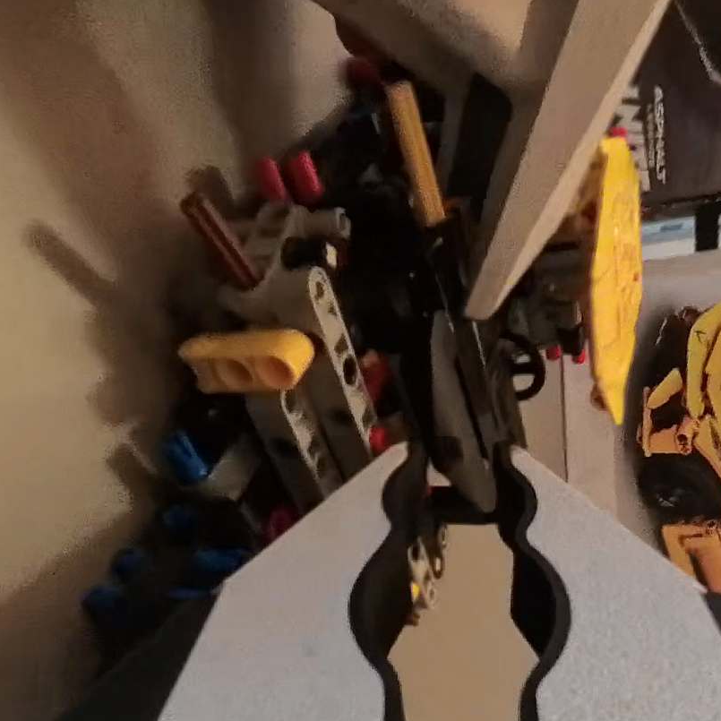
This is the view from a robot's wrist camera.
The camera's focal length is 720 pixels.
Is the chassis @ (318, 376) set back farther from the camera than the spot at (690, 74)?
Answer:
No.
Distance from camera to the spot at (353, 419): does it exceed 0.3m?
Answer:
No.
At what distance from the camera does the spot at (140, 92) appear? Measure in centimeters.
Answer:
I'd estimate 14.6cm.
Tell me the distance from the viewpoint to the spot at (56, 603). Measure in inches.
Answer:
The camera is 4.4in from the spot at (56, 603).
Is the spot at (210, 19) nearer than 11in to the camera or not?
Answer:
Yes.
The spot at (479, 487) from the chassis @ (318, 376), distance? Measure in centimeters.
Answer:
Roughly 4.5cm in a straight line.
